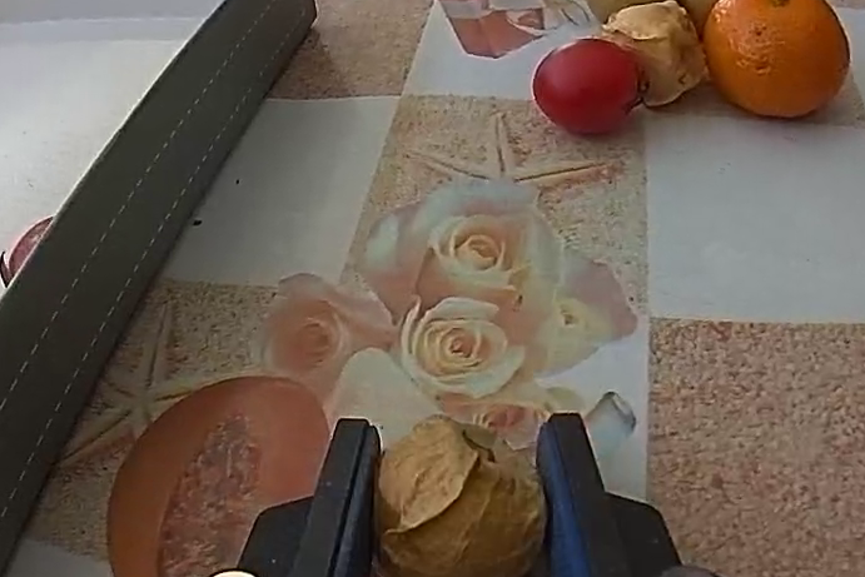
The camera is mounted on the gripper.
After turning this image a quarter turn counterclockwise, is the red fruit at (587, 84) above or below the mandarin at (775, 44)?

below

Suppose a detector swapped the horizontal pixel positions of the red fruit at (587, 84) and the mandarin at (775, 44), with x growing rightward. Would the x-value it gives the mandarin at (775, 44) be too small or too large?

too small

